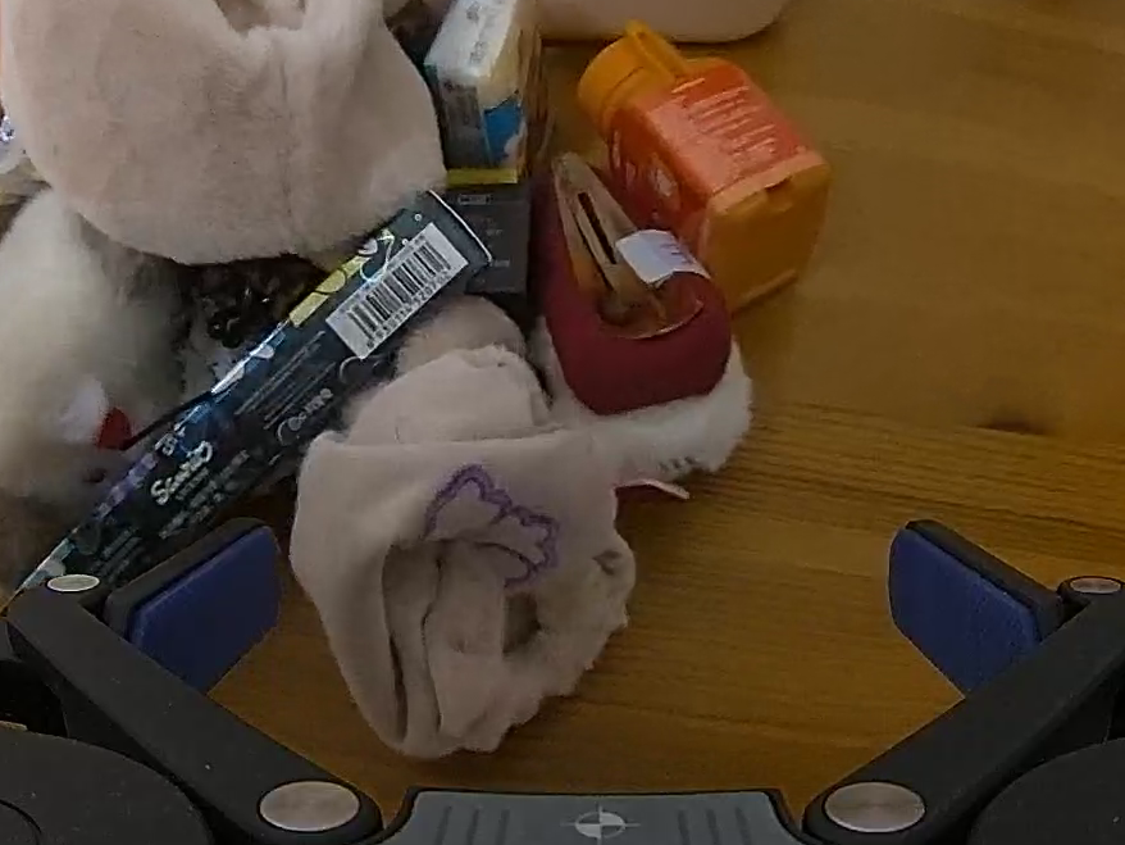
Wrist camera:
Query: Which of the pink plush hat or the red pouch would a wiper moving downward from the image's top border reach sooner?
Result: the pink plush hat
Query: On which side should I place a label so it stays clear of the dark printed long box at (x=273, y=395), left or right?
Result: right
Query: Suppose a fan blew on the pink plush hat from the side that faces away from the centre of the picture. Which way would it get pushed, left or right?
Result: right
Query: Which half of the photo, left or right, would you crop off to get rid of the pink plush hat?
Result: left
